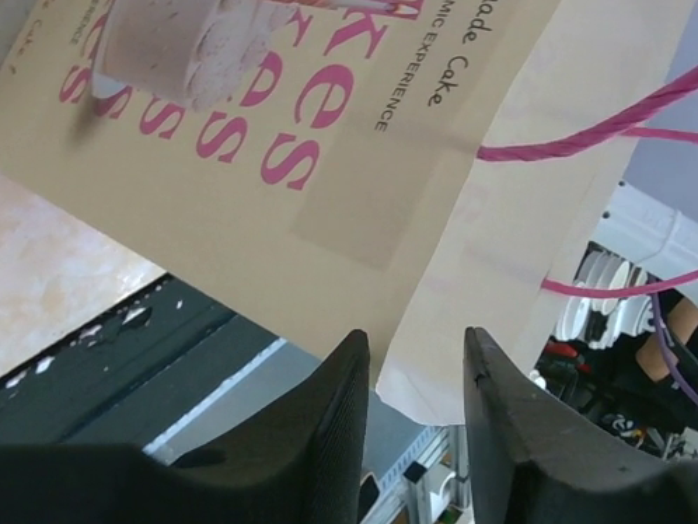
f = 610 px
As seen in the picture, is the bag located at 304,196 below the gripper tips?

No.

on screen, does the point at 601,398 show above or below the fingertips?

In the photo, the point at 601,398 is below the fingertips.

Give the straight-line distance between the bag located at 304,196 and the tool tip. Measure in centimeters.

Looks like 5.9 centimeters.

